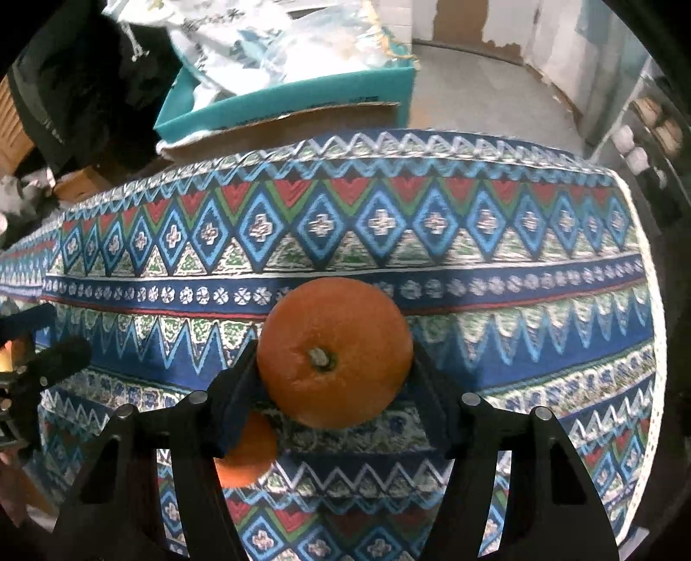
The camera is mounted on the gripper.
Camera distance of the surface at x=166, y=264?
(A) 8 centimeters
(B) 34 centimeters
(C) 16 centimeters
-> (C) 16 centimeters
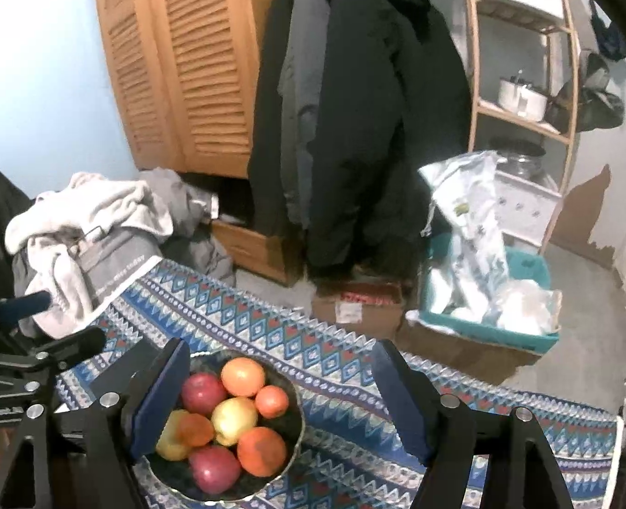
Camera distance of the surface at x=375, y=465?
(A) 13 centimeters
(B) 29 centimeters
-> (B) 29 centimeters
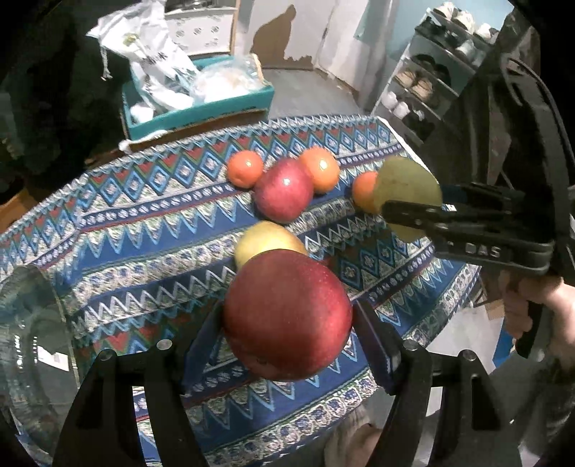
Camera distance of the surface at x=303, y=100?
(A) 112 centimeters
(B) 318 centimeters
(C) 188 centimeters
(D) 537 centimeters
-> (A) 112 centimeters
